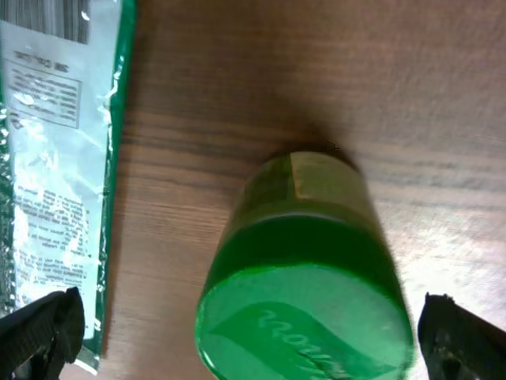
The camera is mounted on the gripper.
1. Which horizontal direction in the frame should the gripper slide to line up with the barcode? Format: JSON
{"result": "left"}
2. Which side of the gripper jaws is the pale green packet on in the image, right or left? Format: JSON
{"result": "left"}
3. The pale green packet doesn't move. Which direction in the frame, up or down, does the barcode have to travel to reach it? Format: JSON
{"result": "down"}
